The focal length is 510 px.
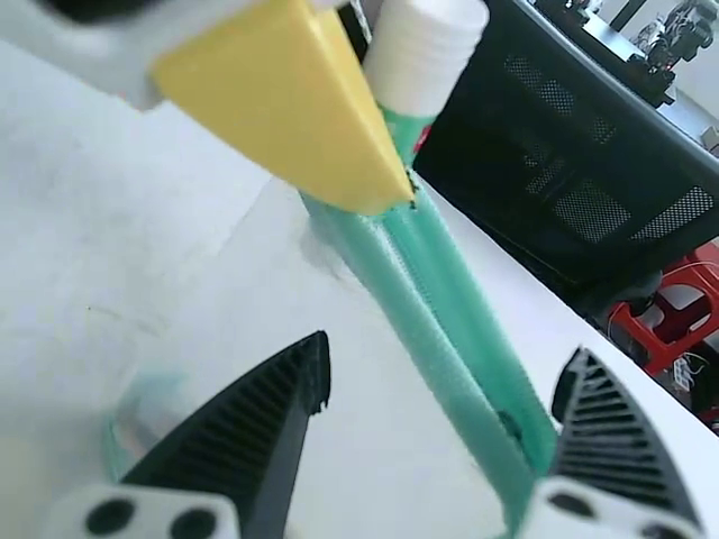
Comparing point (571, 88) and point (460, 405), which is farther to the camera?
point (571, 88)

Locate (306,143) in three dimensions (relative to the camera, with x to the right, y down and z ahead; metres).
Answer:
(-0.012, -0.023, 0.091)

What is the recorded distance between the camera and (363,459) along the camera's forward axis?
31.7 cm

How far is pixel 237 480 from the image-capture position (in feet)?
0.276

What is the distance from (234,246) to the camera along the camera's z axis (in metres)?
0.372

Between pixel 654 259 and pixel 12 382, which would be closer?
pixel 12 382

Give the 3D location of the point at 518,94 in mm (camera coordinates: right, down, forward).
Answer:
(171, -203, 588)

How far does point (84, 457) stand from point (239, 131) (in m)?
0.234

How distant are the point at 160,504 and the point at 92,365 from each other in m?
0.240

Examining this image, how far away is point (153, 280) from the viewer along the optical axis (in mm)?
326

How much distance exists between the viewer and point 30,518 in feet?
0.738

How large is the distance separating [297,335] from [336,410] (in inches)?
2.29

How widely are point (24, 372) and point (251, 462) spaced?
23.4cm

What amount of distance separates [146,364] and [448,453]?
0.670 feet

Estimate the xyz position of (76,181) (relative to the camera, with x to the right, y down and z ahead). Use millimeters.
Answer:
(-200, -60, 345)

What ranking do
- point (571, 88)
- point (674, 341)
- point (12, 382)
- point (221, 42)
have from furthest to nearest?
1. point (674, 341)
2. point (571, 88)
3. point (12, 382)
4. point (221, 42)

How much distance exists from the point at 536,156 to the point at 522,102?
71 millimetres

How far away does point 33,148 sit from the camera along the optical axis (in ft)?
1.132

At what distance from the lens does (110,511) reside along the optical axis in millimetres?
71

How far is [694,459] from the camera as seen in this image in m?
0.469

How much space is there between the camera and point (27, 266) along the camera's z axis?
0.966ft

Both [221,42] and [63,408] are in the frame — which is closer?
[221,42]

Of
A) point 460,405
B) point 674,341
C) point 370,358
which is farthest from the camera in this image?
point 674,341
